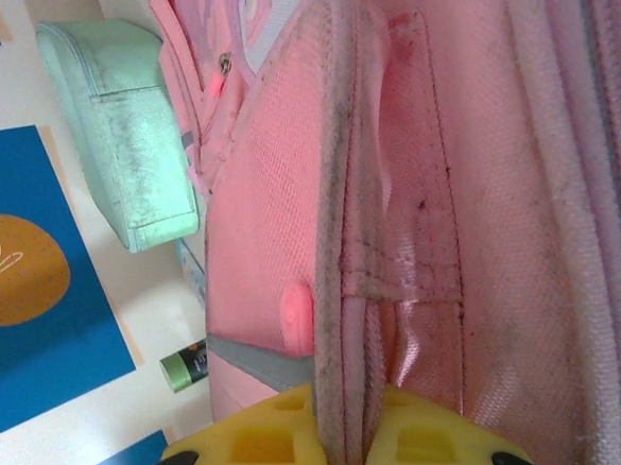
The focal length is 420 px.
The side offset from the fingertips to the mint pouch at (122, 138) works out to twenty-four centimetres left.
For the jaws to reach the pink fabric at (477, 211), they need to travel three centimetres right, four centimetres up and two centimetres forward.
The gripper's remaining advance to be level with the mint pouch at (122, 138) is thirty-eight centimetres.
